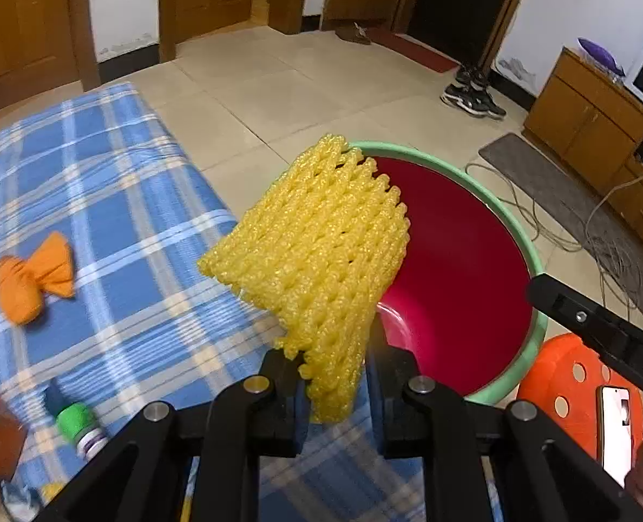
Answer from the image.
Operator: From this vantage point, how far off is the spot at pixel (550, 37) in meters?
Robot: 1.367 metres
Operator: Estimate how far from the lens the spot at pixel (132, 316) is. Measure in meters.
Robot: 0.166 metres
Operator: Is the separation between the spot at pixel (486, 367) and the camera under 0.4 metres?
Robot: Yes
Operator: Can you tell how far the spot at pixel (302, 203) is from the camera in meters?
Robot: 0.111 metres
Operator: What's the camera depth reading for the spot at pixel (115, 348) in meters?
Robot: 0.154 metres
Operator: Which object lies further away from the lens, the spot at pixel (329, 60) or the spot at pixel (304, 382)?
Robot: The spot at pixel (329, 60)
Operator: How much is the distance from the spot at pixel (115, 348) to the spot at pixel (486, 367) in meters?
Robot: 0.268 metres
